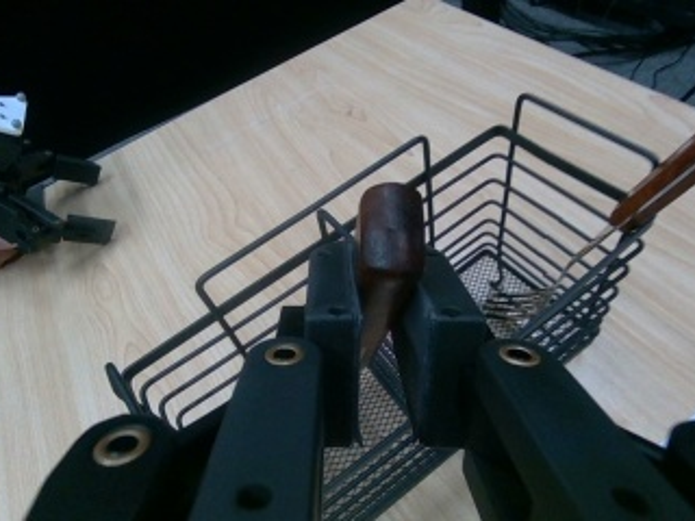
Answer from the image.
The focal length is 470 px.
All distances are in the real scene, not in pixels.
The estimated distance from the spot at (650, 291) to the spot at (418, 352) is twenty-eight centimetres.
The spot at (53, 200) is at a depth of forty-seven centimetres.
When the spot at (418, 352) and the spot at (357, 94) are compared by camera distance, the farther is the spot at (357, 94).
